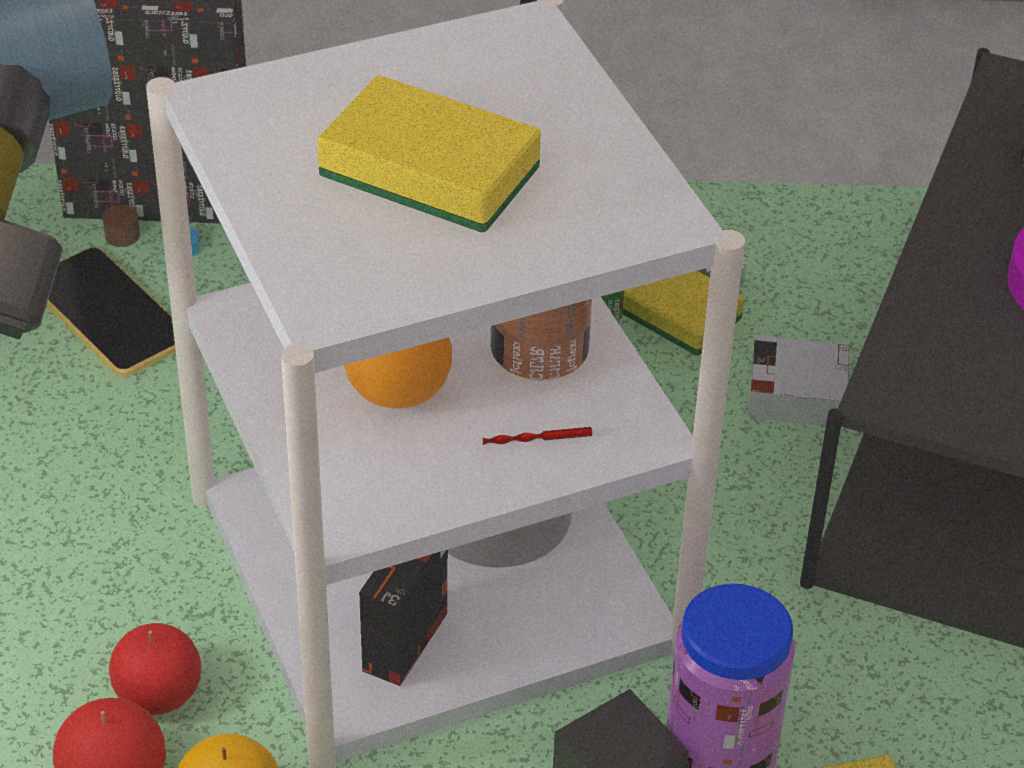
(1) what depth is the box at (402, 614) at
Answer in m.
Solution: The depth is 1.5 m.
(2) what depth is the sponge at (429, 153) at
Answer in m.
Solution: The depth is 1.3 m.
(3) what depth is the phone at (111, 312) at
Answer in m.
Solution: The depth is 1.8 m.
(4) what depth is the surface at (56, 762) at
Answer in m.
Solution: The depth is 1.5 m.
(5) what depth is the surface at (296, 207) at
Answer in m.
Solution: The depth is 1.4 m.
